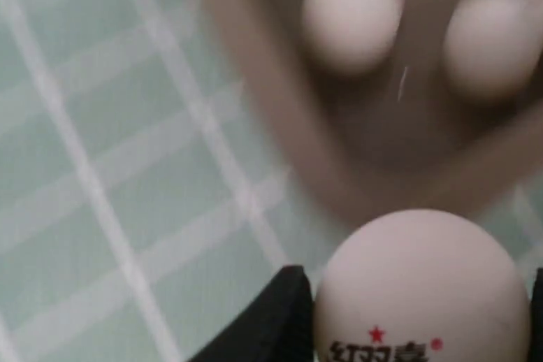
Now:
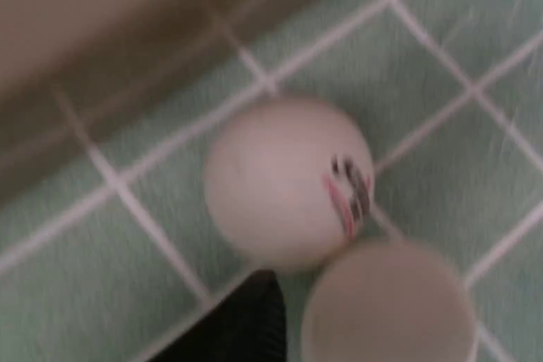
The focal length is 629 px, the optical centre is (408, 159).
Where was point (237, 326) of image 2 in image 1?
on the gripper
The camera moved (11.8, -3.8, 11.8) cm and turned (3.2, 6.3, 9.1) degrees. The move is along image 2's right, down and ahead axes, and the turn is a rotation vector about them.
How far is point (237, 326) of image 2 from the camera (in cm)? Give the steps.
In image 1: it moves with the camera, so can't triangulate
Estimated depth ≈ 9.2 cm
